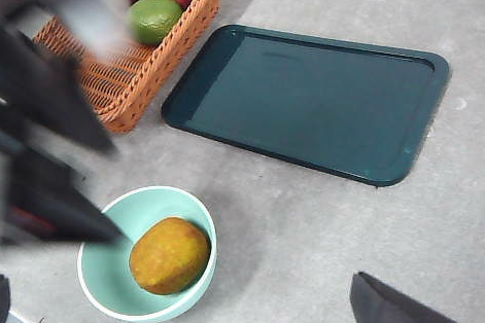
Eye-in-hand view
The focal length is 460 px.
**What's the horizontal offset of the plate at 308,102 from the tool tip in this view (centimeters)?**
Right: 13 cm.

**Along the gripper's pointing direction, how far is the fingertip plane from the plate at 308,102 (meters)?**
0.37 m.

